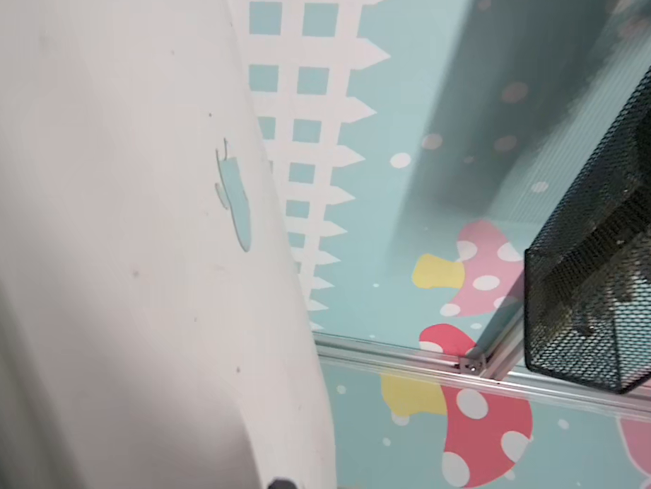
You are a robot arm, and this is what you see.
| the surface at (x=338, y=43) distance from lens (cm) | 47 |
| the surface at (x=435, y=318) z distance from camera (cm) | 81 |
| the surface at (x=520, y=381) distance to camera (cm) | 89 |
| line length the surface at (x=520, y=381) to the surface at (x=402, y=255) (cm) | 34 |
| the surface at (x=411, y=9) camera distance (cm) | 45 |
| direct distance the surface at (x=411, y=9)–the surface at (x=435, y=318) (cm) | 48 |
